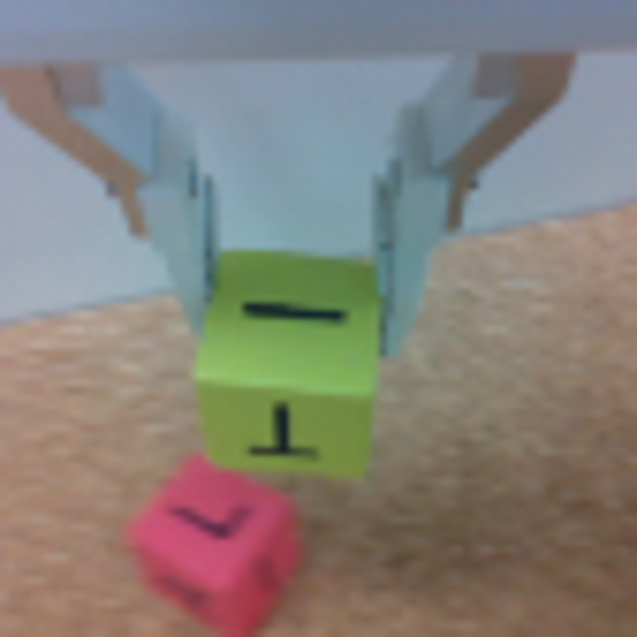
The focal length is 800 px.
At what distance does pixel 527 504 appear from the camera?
10.06 inches

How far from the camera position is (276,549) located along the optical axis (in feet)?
0.74

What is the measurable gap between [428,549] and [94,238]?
0.18 meters

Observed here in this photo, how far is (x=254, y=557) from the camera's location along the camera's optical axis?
215 mm

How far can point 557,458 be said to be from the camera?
0.873ft

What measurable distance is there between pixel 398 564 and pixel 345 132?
6.32 inches

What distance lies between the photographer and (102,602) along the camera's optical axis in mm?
248

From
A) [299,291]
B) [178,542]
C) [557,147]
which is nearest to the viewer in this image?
[299,291]

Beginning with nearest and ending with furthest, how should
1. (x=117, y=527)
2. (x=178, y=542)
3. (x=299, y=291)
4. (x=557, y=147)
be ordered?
1. (x=299, y=291)
2. (x=178, y=542)
3. (x=117, y=527)
4. (x=557, y=147)

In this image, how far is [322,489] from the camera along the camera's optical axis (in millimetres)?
263

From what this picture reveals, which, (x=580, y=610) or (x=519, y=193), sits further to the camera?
(x=519, y=193)

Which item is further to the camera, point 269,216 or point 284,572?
point 269,216

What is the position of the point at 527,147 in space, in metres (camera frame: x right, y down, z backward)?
(0.080, -0.068, -0.318)

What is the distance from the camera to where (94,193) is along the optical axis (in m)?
0.30

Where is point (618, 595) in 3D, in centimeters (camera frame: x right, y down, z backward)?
(8.5, 8.0, -23.4)

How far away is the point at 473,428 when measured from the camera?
27.5 cm

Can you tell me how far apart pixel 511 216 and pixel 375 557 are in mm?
164

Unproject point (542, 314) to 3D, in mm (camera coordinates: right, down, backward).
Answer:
(84, -2, -310)

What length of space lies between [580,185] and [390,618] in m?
0.20

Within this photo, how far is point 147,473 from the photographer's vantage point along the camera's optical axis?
0.924 feet

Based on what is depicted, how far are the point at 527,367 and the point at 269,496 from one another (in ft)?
0.38

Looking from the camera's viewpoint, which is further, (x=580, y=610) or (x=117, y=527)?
(x=117, y=527)

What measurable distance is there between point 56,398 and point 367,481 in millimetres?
127
